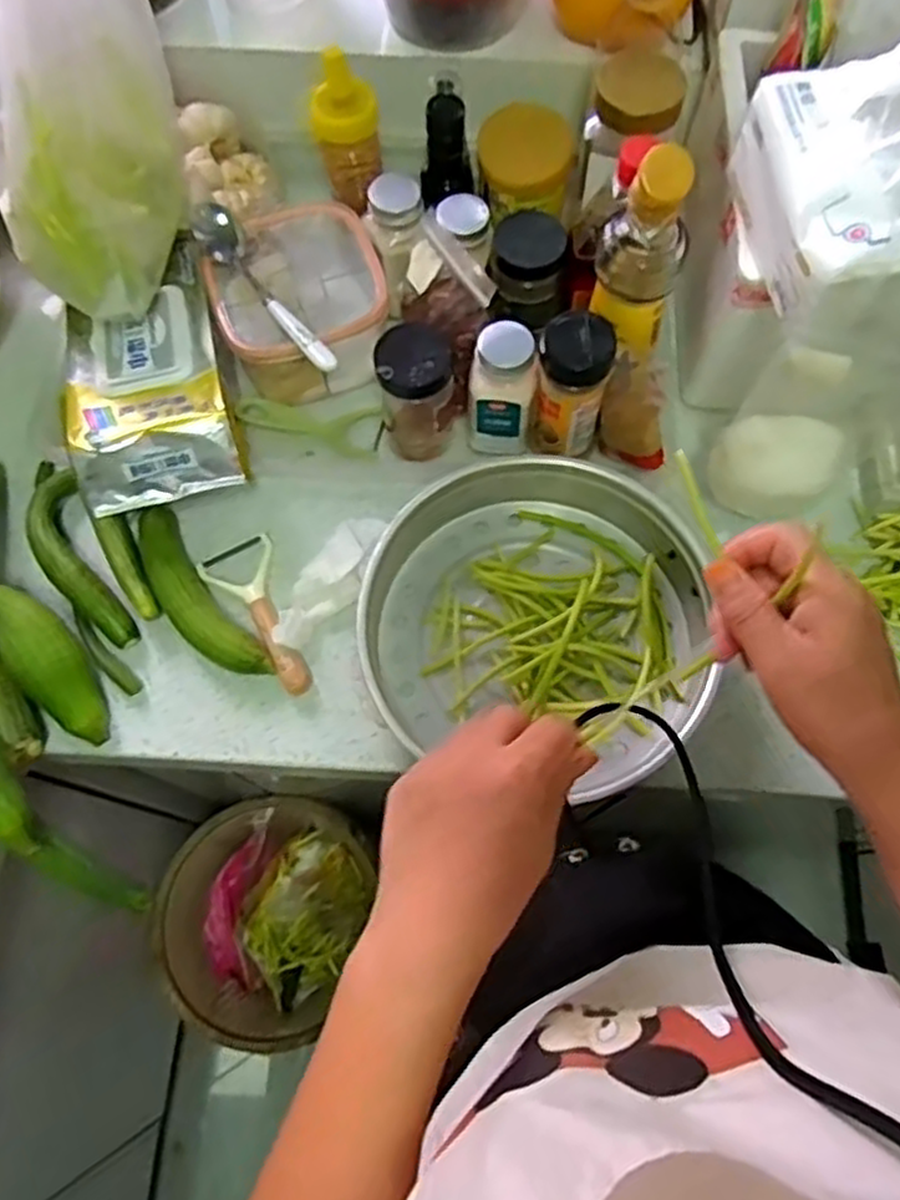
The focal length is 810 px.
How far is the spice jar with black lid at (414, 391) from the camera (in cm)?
64.9
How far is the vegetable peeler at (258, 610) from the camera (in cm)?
63.3
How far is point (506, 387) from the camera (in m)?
0.62
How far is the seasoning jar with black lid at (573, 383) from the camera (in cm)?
62.9
